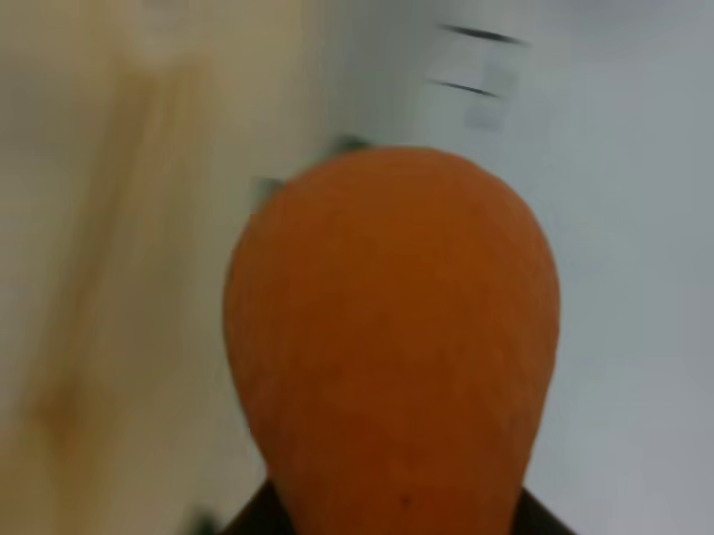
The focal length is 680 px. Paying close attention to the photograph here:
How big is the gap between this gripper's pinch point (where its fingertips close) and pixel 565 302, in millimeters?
231

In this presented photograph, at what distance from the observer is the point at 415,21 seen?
370 millimetres

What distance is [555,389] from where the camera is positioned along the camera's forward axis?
0.326 m

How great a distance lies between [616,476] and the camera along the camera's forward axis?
0.342ft

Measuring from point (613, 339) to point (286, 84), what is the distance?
22.6cm

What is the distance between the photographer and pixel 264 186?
394 mm

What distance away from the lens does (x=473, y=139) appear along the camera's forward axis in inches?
13.92

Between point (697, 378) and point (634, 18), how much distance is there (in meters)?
0.173

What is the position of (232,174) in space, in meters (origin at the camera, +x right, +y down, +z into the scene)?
(-0.073, -0.054, 0.390)

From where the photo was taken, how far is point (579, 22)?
34.0 cm

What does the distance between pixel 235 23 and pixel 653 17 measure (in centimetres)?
22.2

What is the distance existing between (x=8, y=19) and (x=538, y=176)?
0.279 metres

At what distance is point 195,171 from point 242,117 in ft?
0.138

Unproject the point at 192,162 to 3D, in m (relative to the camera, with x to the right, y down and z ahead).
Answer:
(-0.093, -0.059, 0.381)

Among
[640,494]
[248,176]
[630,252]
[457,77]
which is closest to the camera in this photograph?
[640,494]

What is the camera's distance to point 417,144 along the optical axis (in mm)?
364

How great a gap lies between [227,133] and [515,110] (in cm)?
16.1

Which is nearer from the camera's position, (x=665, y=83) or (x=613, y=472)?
(x=613, y=472)

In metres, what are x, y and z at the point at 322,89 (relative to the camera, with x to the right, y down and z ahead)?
(-0.021, -0.101, 0.385)

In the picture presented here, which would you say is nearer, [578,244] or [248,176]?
[578,244]

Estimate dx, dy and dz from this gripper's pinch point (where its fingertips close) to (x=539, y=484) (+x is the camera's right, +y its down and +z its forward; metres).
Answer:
(0.084, 0.074, 0.208)

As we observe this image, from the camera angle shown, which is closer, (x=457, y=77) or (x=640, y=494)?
(x=640, y=494)

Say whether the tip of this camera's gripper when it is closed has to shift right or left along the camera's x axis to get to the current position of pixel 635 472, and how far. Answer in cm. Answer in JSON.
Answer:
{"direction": "right", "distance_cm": 3.7}

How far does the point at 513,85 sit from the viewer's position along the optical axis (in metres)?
0.349

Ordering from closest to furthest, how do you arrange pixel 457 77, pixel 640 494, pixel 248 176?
pixel 640 494 < pixel 457 77 < pixel 248 176

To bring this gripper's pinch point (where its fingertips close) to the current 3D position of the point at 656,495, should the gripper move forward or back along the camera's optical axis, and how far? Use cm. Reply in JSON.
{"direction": "back", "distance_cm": 2.8}

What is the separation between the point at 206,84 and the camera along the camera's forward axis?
38.7 cm
